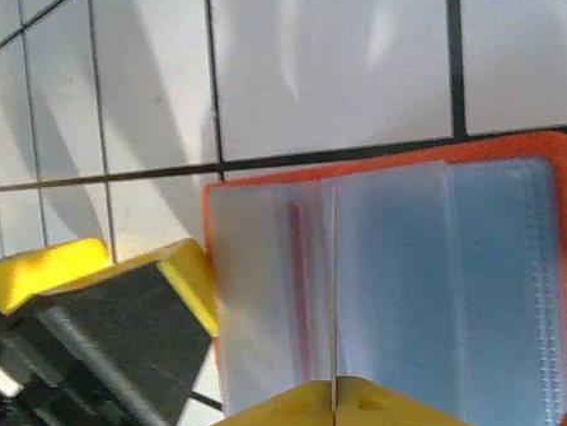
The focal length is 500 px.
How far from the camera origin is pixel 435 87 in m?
0.127

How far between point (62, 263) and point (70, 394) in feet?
0.411

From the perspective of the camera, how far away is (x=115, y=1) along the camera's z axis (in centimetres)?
24.4

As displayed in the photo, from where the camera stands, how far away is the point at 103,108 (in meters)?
0.264

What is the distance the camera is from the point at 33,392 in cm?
15.3

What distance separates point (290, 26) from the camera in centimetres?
16.3

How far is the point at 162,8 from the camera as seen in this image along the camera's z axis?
21.6cm

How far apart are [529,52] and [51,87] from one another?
28.3cm

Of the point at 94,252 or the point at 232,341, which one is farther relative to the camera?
the point at 94,252

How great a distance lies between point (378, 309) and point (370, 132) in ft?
0.164

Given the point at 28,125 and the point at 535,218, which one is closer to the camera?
the point at 535,218

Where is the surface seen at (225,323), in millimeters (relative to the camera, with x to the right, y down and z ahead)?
(-21, 41, 188)

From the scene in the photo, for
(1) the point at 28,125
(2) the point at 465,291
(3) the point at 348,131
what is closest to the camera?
(2) the point at 465,291

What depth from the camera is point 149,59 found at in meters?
0.227

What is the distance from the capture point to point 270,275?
16.5 centimetres

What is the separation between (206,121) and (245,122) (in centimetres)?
2.4

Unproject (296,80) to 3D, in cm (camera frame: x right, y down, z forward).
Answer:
(0.4, -4.2, 16.3)

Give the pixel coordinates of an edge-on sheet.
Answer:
[333,295]
